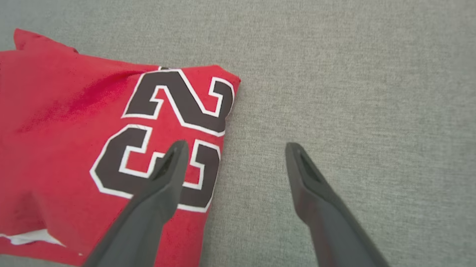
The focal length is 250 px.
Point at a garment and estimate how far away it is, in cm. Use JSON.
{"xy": [78, 116], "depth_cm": 18.1}
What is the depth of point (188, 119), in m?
0.16
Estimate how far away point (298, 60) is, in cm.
19.3
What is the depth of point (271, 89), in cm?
18.9
